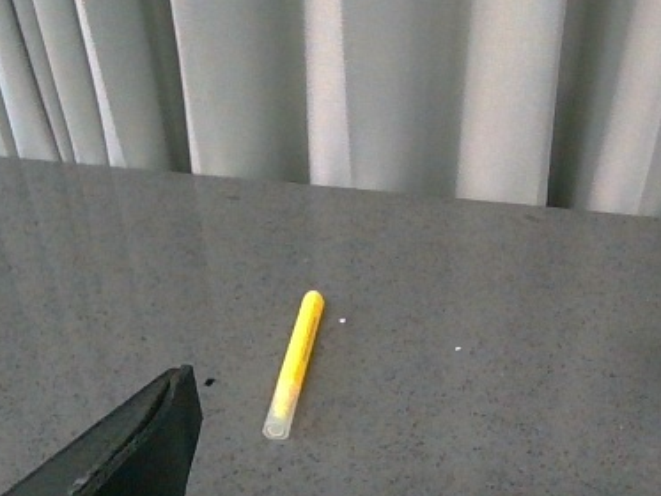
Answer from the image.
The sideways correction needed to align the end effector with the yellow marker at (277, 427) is 8.9 centimetres left.
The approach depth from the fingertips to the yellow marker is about 23.4 centimetres.
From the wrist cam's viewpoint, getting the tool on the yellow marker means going down.
